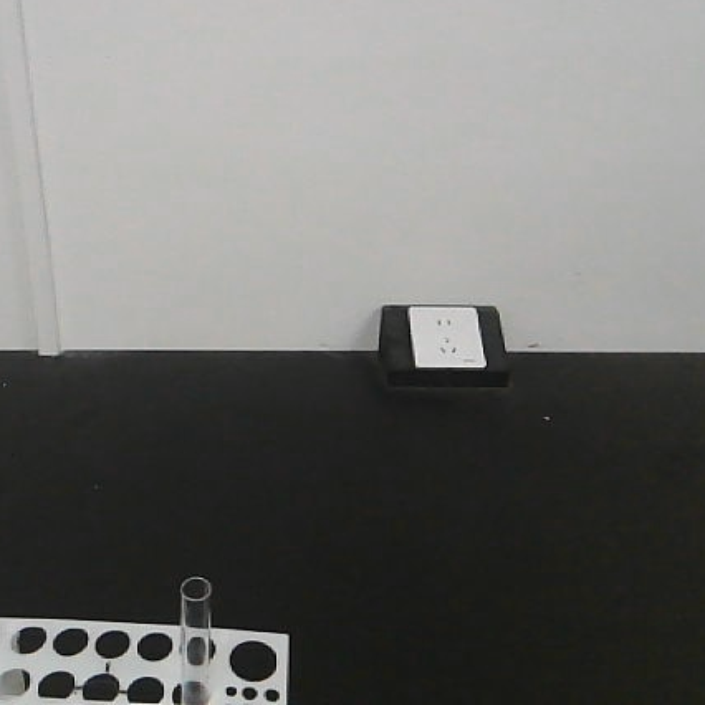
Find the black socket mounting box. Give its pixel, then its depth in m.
(424, 346), 0.990 m
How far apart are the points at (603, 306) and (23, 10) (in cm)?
79.6
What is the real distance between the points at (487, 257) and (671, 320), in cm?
26.6
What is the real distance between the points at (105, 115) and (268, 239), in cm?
24.7
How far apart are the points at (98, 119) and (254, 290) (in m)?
0.284
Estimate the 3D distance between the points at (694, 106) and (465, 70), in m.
0.271
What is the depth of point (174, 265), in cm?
103.5
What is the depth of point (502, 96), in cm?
94.5
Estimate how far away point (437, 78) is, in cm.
93.2
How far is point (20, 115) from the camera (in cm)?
94.0
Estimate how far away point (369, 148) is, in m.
0.965
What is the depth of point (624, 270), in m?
1.036
